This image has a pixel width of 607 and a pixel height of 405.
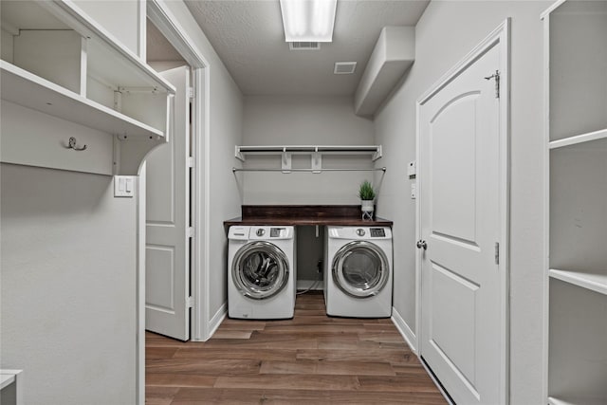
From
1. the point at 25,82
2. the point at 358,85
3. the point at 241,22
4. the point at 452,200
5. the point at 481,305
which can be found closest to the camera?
the point at 25,82

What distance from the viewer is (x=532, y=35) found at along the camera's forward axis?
39.3 inches

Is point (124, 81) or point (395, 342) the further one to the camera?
point (395, 342)

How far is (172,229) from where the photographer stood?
223 centimetres

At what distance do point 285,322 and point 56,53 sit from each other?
7.99 feet

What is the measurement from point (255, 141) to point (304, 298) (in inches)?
78.9

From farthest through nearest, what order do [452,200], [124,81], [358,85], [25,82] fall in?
[358,85]
[452,200]
[124,81]
[25,82]

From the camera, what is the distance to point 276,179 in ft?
11.8

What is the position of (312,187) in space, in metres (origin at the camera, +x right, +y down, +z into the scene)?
(0.11, -0.19, 3.61)

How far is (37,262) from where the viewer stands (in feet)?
2.93

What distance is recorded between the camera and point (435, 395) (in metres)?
1.64

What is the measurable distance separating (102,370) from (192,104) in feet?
5.97

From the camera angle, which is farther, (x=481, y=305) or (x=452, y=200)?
(x=452, y=200)

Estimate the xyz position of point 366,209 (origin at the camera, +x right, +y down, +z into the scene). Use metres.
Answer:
(0.70, 0.07, 3.16)

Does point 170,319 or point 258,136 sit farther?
point 258,136

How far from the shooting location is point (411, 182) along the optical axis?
7.27 ft

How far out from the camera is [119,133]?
45.1 inches

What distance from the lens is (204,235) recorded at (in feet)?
7.45

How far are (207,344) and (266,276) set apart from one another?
0.76 meters

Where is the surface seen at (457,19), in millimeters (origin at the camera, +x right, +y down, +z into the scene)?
(824, -979, 1521)

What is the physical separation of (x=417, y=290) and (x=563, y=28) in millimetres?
1698

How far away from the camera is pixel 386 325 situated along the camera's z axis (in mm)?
2543

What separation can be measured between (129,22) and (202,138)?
1.04m
